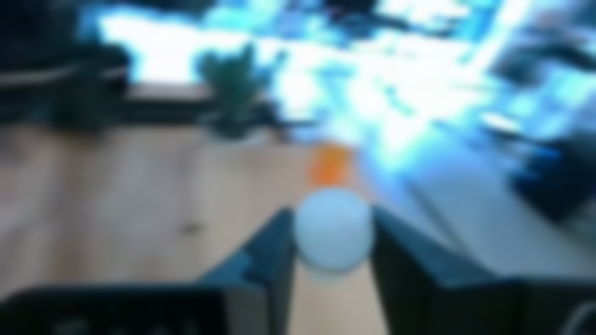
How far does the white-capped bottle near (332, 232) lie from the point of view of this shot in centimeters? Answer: 9.4
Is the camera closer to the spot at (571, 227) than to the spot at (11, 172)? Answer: Nope
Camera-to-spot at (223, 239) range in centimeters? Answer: 43.0
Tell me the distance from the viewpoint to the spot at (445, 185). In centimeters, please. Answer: 228.3
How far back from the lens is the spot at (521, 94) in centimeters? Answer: 296.1
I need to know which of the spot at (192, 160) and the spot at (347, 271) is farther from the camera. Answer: spot at (192, 160)
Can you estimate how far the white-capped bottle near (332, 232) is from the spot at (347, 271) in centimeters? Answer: 1.2
